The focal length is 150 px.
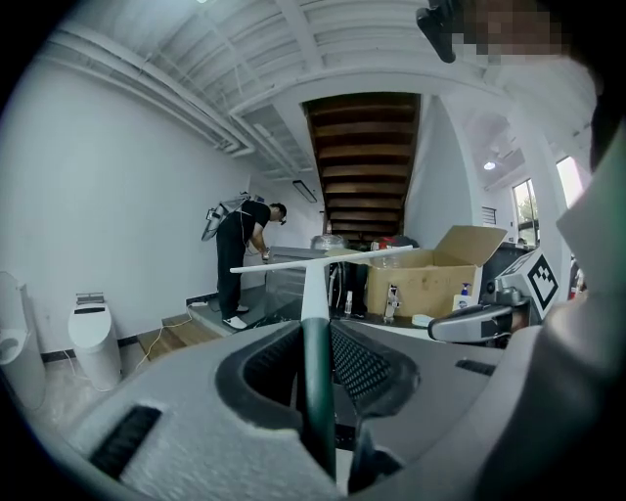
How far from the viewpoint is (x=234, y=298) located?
1.47m

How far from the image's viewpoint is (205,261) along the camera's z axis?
5.936ft

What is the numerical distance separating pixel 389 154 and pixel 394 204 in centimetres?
82.3

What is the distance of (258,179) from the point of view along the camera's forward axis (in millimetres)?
2692

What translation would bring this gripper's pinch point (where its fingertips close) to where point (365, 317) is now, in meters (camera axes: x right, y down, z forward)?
(0.234, 0.268, 0.528)

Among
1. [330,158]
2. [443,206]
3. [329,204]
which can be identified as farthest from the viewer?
[329,204]

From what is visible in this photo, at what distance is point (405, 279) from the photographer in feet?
2.06

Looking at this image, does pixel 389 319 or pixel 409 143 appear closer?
pixel 389 319

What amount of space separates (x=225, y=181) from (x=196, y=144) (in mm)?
700

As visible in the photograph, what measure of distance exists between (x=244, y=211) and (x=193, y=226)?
843mm

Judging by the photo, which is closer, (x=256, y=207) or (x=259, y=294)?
(x=256, y=207)

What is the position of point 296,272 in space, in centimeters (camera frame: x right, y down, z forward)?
(-12.4, 16.9, 106.4)

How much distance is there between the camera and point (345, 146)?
168.3 centimetres

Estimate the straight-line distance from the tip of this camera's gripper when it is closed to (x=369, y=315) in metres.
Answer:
0.66

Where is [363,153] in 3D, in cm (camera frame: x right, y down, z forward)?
(62.3, -121.5, 161.7)

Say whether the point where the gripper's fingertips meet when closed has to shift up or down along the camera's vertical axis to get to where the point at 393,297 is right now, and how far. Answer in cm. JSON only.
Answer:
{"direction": "down", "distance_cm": 16.6}

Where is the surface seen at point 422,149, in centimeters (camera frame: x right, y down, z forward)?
(140.6, -130.5, 144.3)

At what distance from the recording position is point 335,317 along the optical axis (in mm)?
620

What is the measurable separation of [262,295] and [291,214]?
2453 mm

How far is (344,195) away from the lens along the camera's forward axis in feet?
7.64

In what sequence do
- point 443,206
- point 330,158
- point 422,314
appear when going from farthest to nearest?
point 330,158 > point 443,206 > point 422,314

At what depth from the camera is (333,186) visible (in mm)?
2189

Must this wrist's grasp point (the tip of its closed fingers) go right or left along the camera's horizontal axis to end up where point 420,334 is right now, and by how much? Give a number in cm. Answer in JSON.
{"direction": "right", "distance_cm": 43.3}

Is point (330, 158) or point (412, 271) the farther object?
point (330, 158)

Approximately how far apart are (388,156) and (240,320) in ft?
8.57

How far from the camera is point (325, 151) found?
177.0 centimetres

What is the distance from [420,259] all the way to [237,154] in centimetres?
271.8
